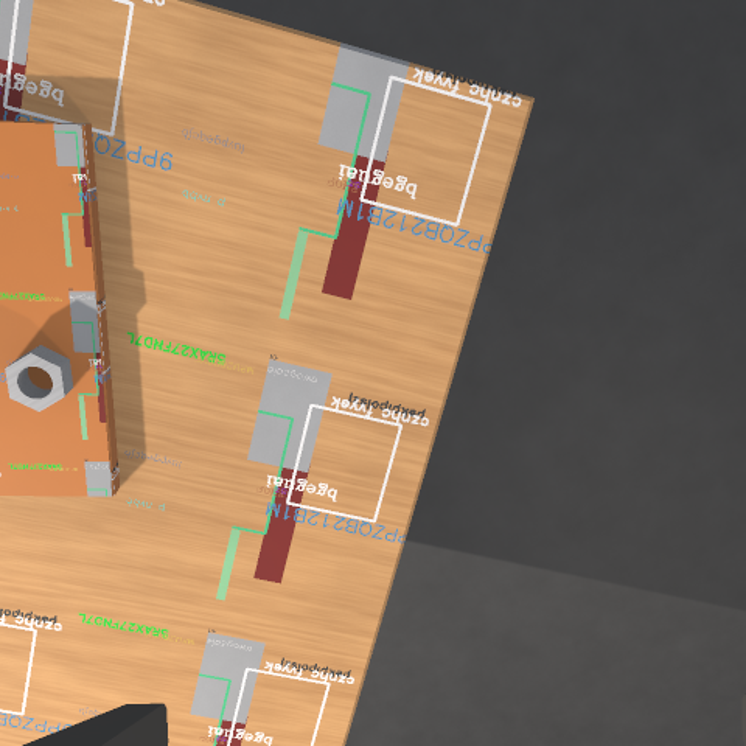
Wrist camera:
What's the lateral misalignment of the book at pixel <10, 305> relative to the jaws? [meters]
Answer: 0.208 meters left
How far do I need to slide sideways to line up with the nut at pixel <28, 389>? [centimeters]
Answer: 20.2 centimeters left
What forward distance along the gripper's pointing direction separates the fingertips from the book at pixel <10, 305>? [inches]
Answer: approx. 10.7 inches
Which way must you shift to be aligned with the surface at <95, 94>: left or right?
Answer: left
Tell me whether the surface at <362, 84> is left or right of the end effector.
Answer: left
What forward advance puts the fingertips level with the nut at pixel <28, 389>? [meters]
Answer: approx. 0.277 meters
